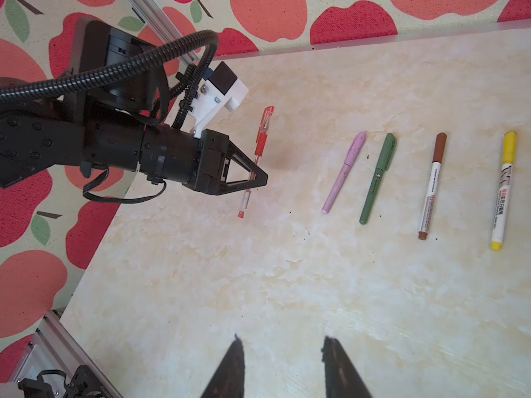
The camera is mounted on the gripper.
1. If this photo is mirrored horizontally, which side of the yellow-capped pen near (509,141) will the lilac pen near (358,141) be on, left or right?
Right
2. The yellow-capped pen near (509,141) is not as close as the lilac pen near (358,141) to which side edge of the photo, right or left?
Left
3. To slide the brown-capped pen near (441,135) toward the centre of the photo, which side of it should you push on, right or left?
Right
